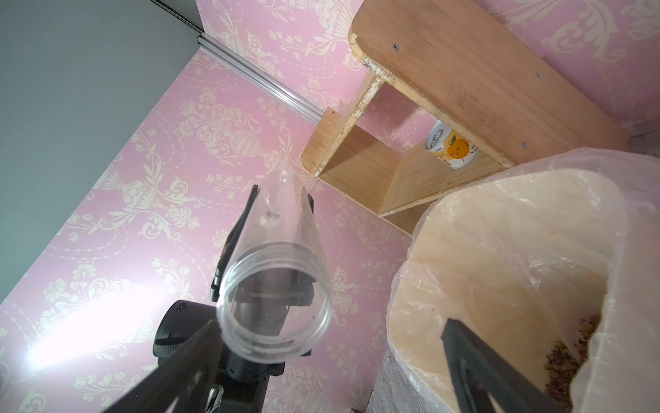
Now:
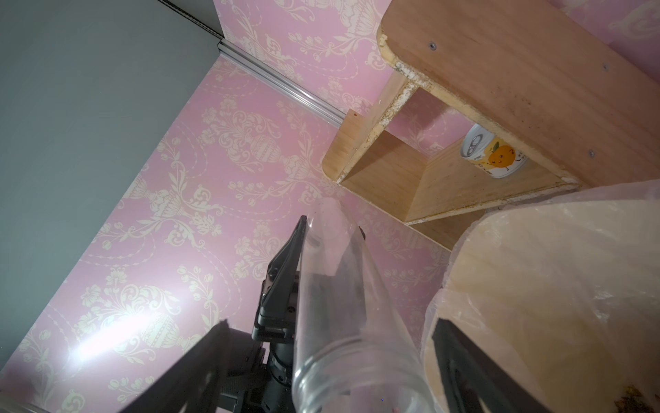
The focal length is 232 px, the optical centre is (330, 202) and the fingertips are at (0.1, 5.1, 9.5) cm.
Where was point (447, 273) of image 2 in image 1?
[410, 248]
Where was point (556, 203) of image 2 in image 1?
[492, 181]
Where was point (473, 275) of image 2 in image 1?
[432, 250]
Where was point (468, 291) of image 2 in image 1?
[427, 262]
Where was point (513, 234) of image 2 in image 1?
[463, 211]
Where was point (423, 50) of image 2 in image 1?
[388, 49]
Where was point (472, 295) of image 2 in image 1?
[430, 265]
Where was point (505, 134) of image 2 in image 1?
[456, 125]
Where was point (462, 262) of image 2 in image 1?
[423, 238]
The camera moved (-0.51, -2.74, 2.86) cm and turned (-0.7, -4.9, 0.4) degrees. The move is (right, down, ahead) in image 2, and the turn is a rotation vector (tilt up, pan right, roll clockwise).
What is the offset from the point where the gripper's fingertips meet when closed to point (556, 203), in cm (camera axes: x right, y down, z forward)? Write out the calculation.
Match in image 1: (492, 181)
Lens distortion: small
With the camera's turn undone = (492, 181) rotated by (0.7, 4.9, -0.4) degrees = (524, 175)
Shift in x = 524 − 556 = -32 px
Pixels from centre = 524 − 330 = 194 px
Depth = (focal length × move right − pixels from centre × move ahead) ÷ shift = (232 × (-0.51) − 194 × 2.86) ÷ (-32) = (-118.32 − 554.84) ÷ (-32) = -673.16 ÷ (-32) = 21.0 cm
Right of the camera = (x − centre x) × depth ÷ focal length = (556 − 330) × 21.0 ÷ 232 = 20.5 cm
Down from the camera = (y − centre y) × depth ÷ focal length = (203 − 202) × 21.0 ÷ 232 = 0.1 cm
Offset = (right, down, depth) − fingertips = (20.5, 0.1, 21.0) − (0.1, 5.1, 9.5) = (20.4, -5.0, 11.5) cm
Would closing now pinch that exact spot? no
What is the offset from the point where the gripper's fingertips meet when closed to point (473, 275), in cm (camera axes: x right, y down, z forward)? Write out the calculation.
Match in image 1: (432, 250)
Lens distortion: small
With the camera's turn undone = (432, 250) rotated by (0.7, 4.9, -0.4) degrees = (457, 248)
Shift in y = 248 − 275 = -27 px
Pixels from centre = 248 − 202 = 46 px
Depth = (focal length × move down − pixels from centre × move ahead) ÷ shift = (232 × (-2.74) − 46 × 2.86) ÷ (-27) = (-635.68 − 131.56) ÷ (-27) = -767.24 ÷ (-27) = 28.4 cm
Right of the camera ≈ 17.6 cm
Down from the camera ≈ 8.4 cm
Offset = (right, down, depth) − fingertips = (17.6, 8.4, 28.4) − (0.1, 5.1, 9.5) = (17.5, 3.3, 18.9) cm
Would closing now pinch that exact spot? no
